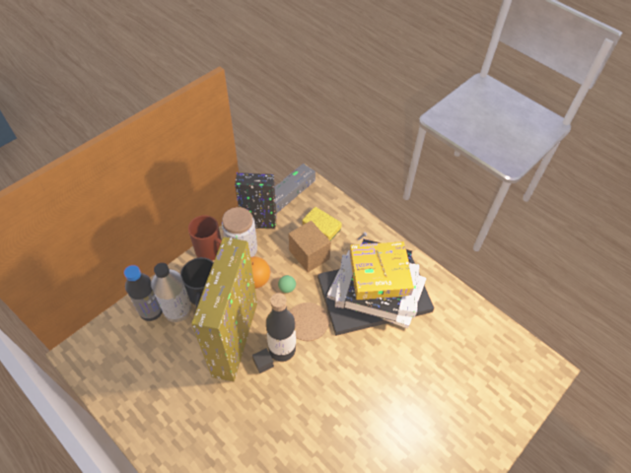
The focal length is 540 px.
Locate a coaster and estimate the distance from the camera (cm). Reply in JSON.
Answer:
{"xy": [310, 321], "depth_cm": 125.6}

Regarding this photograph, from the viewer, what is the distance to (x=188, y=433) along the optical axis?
3.651 feet

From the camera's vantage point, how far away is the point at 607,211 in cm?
239.2

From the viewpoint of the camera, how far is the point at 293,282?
4.194 ft

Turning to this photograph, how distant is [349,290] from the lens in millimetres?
1194

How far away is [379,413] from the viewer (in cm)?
114.2

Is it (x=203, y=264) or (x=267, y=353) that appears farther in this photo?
(x=203, y=264)

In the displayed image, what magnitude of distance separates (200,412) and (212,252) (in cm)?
37.7

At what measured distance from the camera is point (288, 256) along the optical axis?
4.469 ft

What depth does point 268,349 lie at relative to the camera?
1.220 m

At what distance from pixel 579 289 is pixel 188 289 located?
1636 millimetres

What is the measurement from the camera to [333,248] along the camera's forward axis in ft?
4.522

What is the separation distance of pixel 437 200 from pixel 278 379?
1.455 m

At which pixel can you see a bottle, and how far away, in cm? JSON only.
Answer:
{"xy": [171, 293], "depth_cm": 115.2}

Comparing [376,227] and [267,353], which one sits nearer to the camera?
[267,353]

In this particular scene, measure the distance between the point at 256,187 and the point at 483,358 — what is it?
64.6 centimetres

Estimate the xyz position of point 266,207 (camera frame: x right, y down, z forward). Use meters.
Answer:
(-0.120, -0.071, 1.335)

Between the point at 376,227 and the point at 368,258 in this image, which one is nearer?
the point at 368,258

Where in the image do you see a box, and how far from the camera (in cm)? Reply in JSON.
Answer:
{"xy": [293, 185], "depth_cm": 144.3}

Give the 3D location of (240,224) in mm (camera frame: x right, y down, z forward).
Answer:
(-174, -28, 1257)
